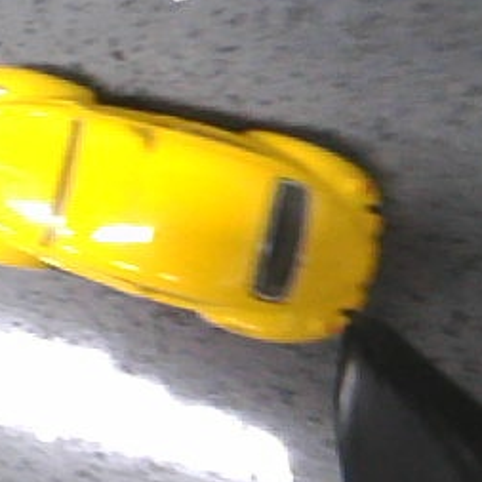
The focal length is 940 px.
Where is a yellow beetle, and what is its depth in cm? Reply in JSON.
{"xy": [250, 231], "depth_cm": 20.0}
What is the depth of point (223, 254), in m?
0.200
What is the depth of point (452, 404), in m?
0.091
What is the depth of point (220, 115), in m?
0.239
